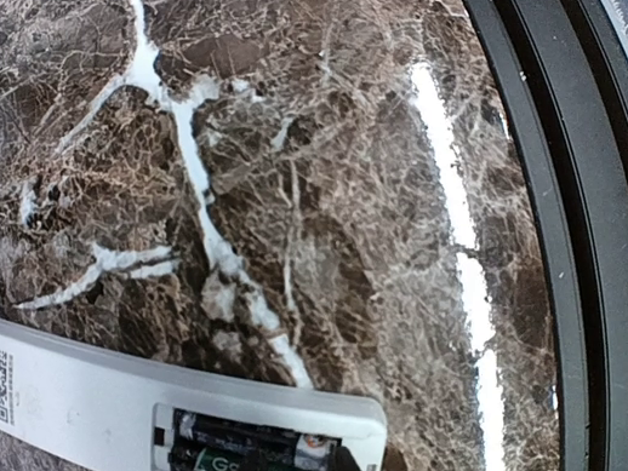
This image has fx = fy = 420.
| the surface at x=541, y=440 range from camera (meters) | 0.11 |
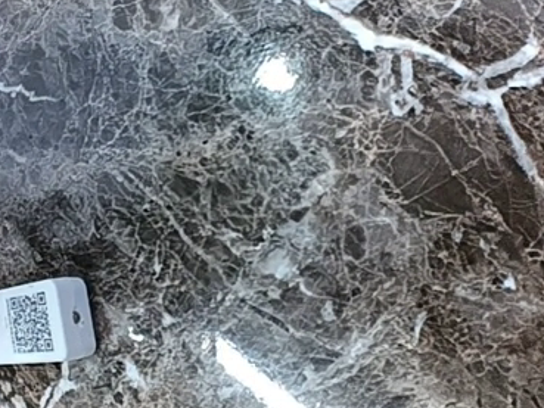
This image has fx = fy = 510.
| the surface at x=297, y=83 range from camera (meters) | 0.18 |
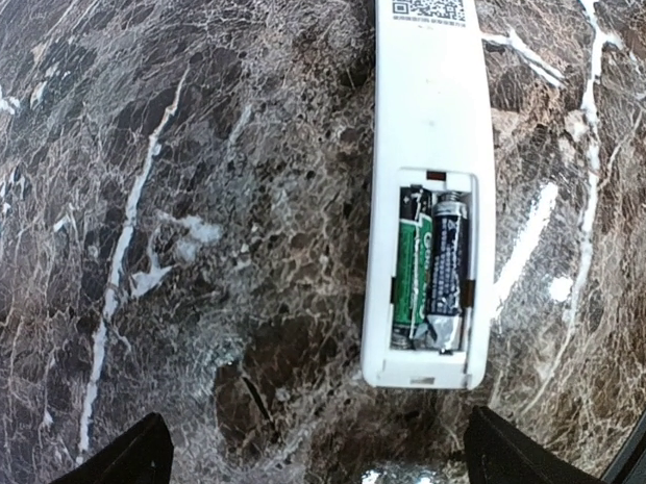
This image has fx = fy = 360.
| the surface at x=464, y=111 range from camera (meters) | 0.10 |
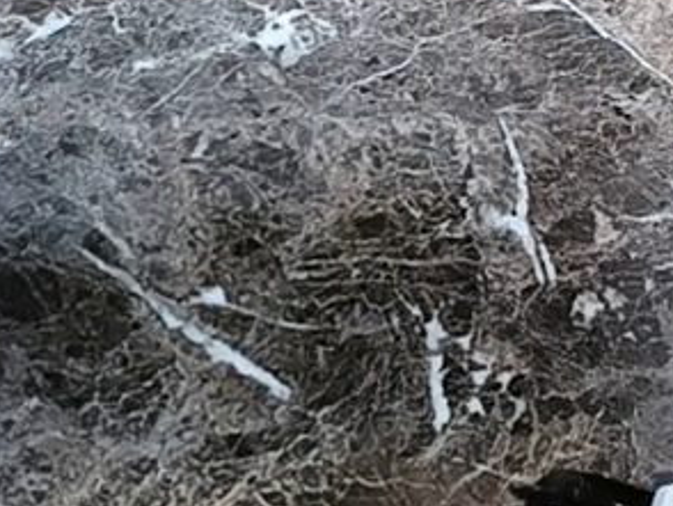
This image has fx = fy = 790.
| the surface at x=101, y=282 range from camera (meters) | 0.25 |
